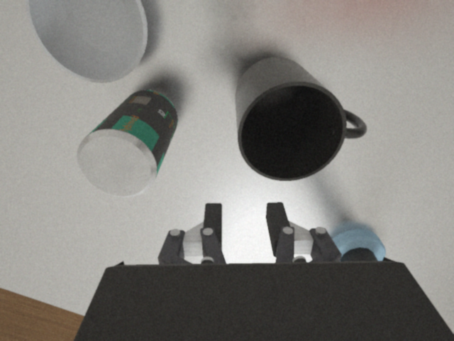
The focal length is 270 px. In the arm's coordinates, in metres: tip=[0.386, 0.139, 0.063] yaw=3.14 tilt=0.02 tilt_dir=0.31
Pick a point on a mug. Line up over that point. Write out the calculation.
Mug: at (289, 121)
Where the gripper would land: (238, 138)
Error right in the image ≈ 0.065 m
Error up in the image ≈ -0.025 m (as if seen from straight overhead; perspective puts the point's pixel above the landing spot)
Image right, in the arm's axes = (cos(yaw), sin(yaw)) = (cos(3.14), sin(3.14)) = (-1.000, 0.002)
Image up, in the arm's axes = (-sin(yaw), cos(yaw)) = (-0.002, -1.000)
Move = error right · image right + error up · image up = 0.065 · (-1.000, 0.002) + (-0.025) · (-0.002, -1.000) = (-0.065, 0.025) m
Goal = tip + move = (0.386, 0.139) + (-0.065, 0.025) = (0.321, 0.164) m
Distance to move = √((-0.065)² + 0.025²) = 0.070 m
Lined up already (within 0.02 m)? 0.070 ≥ 0.02, so no
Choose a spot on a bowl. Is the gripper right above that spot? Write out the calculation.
Bowl: at (91, 35)
Where the gripper would land: (238, 138)
Error right in the image ≈ -0.149 m
Error up in the image ≈ 0.070 m
Image right, in the arm's axes = (cos(yaw), sin(yaw)) = (cos(3.14), sin(3.14)) = (-1.000, 0.002)
Image up, in the arm's axes = (-sin(yaw), cos(yaw)) = (-0.002, -1.000)
Move = error right · image right + error up · image up = -0.149 · (-1.000, 0.002) + 0.070 · (-0.002, -1.000) = (0.149, -0.070) m
Goal = tip + move = (0.386, 0.139) + (0.149, -0.070) = (0.535, 0.069) m
Distance to move = √(0.149² + (-0.070)²) = 0.165 m
Lined up (within 0.02 m)? 0.165 ≥ 0.02, so no
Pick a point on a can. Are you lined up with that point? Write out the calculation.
Can: at (129, 145)
Where the gripper would land: (238, 138)
Error right in the image ≈ -0.086 m
Error up in the image ≈ 0.002 m
Image right, in the arm's axes = (cos(yaw), sin(yaw)) = (cos(3.14), sin(3.14)) = (-1.000, 0.002)
Image up, in the arm's axes = (-sin(yaw), cos(yaw)) = (-0.002, -1.000)
Move = error right · image right + error up · image up = -0.086 · (-1.000, 0.002) + 0.002 · (-0.002, -1.000) = (0.086, -0.002) m
Goal = tip + move = (0.386, 0.139) + (0.086, -0.002) = (0.472, 0.137) m
Distance to move = √(0.086² + (-0.002)²) = 0.086 m
Lined up (within 0.02 m)? 0.086 ≥ 0.02, so no
